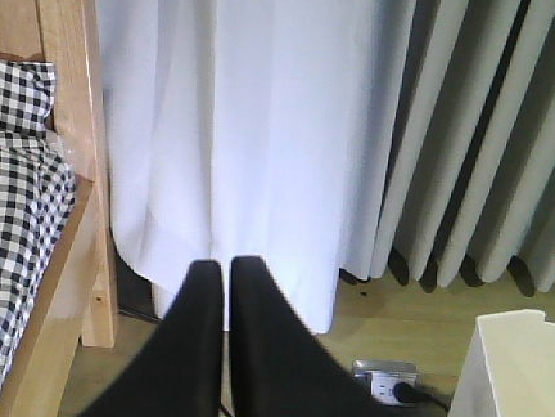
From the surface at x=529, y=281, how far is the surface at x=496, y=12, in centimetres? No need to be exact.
They're about 69 cm apart.
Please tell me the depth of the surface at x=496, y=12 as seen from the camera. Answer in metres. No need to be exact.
About 1.02 m from the camera.
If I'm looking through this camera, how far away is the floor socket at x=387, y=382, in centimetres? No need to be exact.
Around 121 cm.
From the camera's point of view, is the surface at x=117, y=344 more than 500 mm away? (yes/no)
Yes
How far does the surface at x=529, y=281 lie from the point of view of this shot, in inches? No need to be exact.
Somewhere near 58 in.
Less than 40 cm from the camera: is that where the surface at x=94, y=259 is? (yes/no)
No
